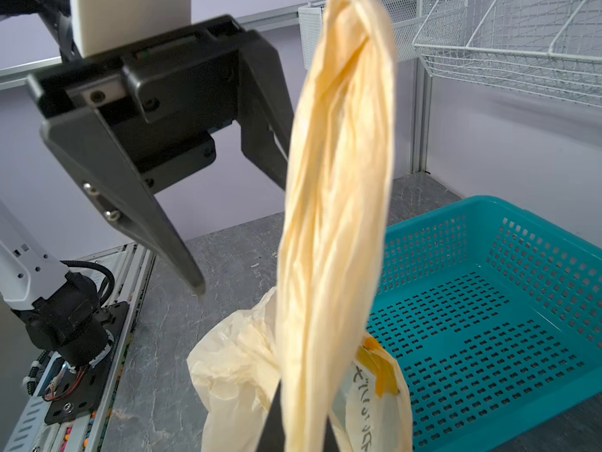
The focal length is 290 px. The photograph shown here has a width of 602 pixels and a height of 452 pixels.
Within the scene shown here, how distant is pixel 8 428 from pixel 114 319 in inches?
7.11

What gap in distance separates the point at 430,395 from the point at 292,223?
1.241 ft

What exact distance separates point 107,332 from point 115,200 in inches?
19.95

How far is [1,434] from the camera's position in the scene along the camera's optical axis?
40.7 cm

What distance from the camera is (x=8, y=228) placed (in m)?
0.346

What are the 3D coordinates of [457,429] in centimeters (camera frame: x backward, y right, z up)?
(-32.1, 17.0, -20.7)

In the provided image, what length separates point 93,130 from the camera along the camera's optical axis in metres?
0.111

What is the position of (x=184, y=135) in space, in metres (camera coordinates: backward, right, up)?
(-0.163, -0.065, 0.047)

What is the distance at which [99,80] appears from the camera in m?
0.122

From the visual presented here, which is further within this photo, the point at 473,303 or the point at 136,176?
the point at 473,303

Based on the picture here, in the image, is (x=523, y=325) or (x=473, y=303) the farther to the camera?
(x=473, y=303)

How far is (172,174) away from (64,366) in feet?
1.644

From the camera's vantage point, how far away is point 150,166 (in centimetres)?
15.4

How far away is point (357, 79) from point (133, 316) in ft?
2.022

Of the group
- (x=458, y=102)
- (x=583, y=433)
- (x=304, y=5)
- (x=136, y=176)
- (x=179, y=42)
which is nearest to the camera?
(x=136, y=176)

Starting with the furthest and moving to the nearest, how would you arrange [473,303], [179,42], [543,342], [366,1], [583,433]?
1. [473,303]
2. [543,342]
3. [583,433]
4. [179,42]
5. [366,1]

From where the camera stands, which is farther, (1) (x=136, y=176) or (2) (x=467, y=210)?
(2) (x=467, y=210)

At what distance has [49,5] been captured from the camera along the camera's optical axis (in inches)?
6.62

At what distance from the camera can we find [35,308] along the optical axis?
1.237ft

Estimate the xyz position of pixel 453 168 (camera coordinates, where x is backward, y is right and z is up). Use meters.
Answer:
(-0.698, 0.358, 0.127)

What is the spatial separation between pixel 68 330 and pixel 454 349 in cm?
52.8

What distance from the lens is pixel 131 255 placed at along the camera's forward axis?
70.5 cm

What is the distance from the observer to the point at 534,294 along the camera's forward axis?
1.354 ft
